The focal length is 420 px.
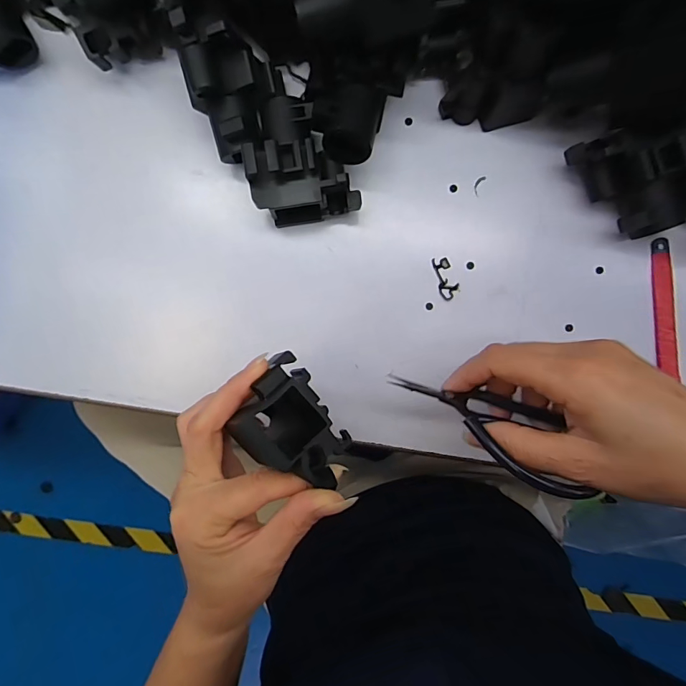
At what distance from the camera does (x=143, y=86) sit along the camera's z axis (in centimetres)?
28.5

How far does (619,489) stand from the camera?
0.618 feet

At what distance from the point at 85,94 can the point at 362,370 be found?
0.265m

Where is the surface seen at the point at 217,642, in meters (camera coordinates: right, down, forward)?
(-0.071, 0.168, 0.237)

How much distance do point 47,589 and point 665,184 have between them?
4.878ft

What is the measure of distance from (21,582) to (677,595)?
5.394 ft

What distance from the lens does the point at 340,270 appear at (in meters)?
0.296

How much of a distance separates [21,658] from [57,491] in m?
0.482

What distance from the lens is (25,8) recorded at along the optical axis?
279mm

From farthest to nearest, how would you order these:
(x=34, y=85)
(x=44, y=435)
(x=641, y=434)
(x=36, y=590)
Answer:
(x=36, y=590), (x=44, y=435), (x=34, y=85), (x=641, y=434)

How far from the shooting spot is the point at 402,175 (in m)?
0.293

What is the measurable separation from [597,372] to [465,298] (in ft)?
0.375

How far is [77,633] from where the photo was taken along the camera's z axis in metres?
1.132

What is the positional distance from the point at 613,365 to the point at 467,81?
0.188 m

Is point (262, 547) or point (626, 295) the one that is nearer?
point (262, 547)

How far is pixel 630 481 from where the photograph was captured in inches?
7.29

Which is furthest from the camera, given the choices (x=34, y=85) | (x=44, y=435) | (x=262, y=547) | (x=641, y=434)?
(x=44, y=435)

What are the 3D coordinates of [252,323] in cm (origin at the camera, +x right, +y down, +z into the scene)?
(-6.5, -1.4, 30.1)

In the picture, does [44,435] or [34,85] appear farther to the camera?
[44,435]

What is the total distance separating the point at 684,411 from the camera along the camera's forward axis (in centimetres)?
18.5

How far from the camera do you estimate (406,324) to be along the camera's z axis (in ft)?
0.967

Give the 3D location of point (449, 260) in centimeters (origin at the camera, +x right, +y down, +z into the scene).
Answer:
(7.4, -5.7, 29.3)

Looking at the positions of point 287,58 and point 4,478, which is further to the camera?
point 4,478
